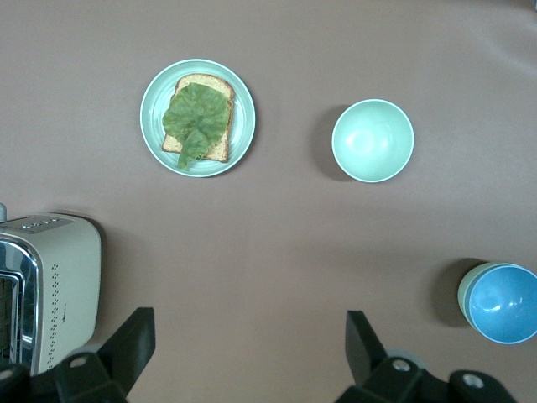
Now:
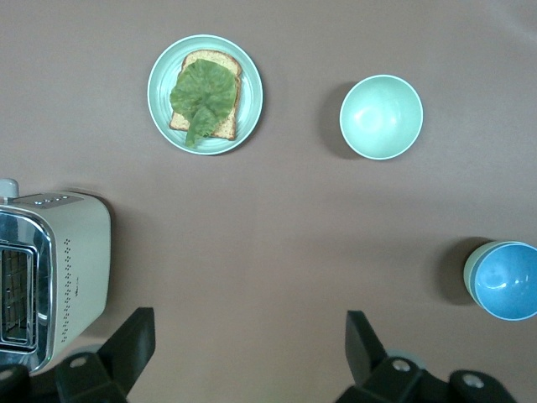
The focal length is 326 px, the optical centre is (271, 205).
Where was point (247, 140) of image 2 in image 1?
[239, 162]
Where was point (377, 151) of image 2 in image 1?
[369, 174]
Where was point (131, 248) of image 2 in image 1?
[121, 270]
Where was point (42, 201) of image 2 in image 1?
[30, 225]
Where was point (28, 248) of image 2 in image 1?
[14, 274]
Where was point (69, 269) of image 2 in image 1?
[56, 295]
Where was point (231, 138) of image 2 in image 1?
[223, 160]
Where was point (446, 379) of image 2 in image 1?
on the gripper
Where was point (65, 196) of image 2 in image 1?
[54, 219]
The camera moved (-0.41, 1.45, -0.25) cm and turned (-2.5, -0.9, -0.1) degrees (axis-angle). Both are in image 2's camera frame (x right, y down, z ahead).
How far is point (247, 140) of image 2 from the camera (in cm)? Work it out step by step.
Match in image 1: (239, 162)
Lens distortion: small
With the camera's turn undone = (239, 162) rotated by (2.5, 0.9, 0.1) degrees = (244, 147)
Parallax in y = 147 - 140 = 7 px, too small to triangulate
Depth by eye ≈ 59.1 cm
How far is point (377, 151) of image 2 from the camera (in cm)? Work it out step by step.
Match in image 1: (369, 174)
Lens distortion: small
With the camera's turn undone = (369, 174) rotated by (2.5, 0.9, 0.1) degrees = (375, 160)
Parallax in y = 160 - 151 = 9 px, too small to triangulate
Depth by eye ≈ 55.8 cm
